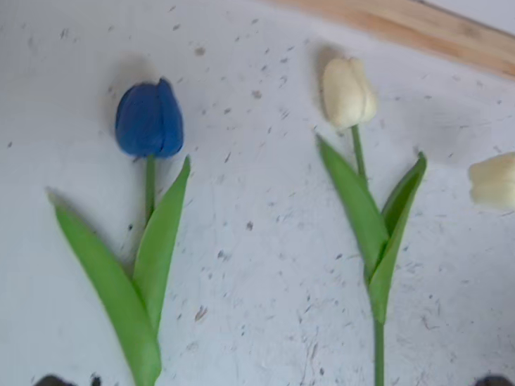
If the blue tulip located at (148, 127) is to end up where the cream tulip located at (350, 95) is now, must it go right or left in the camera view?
right
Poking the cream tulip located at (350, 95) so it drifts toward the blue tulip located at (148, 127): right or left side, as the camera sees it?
right
